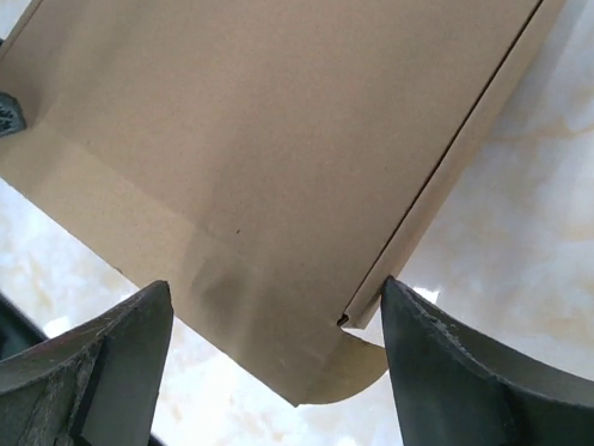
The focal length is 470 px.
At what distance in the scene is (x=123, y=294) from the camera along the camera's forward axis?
31.2 centimetres

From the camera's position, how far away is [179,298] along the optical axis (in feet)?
0.527

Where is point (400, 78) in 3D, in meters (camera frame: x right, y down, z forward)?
(0.034, -0.047, 0.154)

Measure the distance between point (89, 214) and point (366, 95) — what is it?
112 mm

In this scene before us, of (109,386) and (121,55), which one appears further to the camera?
(121,55)

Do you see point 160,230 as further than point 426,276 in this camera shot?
No

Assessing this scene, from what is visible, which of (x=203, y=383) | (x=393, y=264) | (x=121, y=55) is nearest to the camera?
(x=393, y=264)

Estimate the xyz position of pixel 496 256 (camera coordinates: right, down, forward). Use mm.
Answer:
(83, 14, 196)

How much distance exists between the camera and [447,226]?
0.205 m

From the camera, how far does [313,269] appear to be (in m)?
0.148

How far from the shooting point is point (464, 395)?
0.270ft

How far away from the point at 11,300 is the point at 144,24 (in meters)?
0.300

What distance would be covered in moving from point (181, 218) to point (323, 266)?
5.5cm

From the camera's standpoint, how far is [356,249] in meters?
0.146

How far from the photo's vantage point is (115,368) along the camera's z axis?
0.312ft

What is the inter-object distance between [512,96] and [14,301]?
0.390 meters

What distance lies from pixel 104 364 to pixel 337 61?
0.121 m

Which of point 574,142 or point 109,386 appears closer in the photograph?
point 109,386

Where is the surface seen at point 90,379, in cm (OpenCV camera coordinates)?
(-3.7, 2.8, 8.2)

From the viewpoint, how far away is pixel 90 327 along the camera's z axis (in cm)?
10.0

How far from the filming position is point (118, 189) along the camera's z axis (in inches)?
6.89

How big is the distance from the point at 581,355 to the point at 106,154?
0.660 feet

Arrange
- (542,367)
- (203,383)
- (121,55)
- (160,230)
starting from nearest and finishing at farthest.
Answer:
(542,367)
(160,230)
(121,55)
(203,383)
